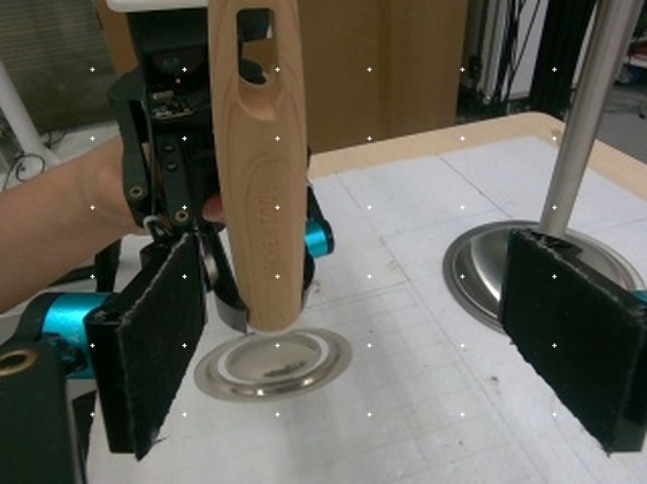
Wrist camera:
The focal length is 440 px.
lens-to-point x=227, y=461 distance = 25.7cm
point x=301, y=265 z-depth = 14.1cm
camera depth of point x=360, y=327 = 33.1cm
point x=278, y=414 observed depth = 27.9cm
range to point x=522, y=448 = 25.1cm
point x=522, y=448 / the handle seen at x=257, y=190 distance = 22.9cm
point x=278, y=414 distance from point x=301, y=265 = 17.4cm
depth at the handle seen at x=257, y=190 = 11.5cm
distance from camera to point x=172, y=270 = 8.5cm
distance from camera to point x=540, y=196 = 45.3cm
